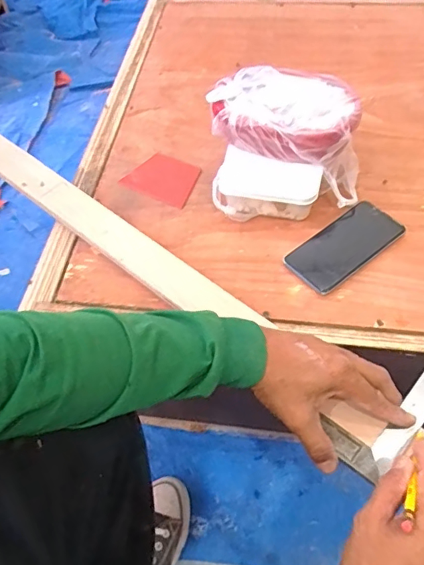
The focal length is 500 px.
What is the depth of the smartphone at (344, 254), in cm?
64.1
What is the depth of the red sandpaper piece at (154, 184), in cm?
73.4
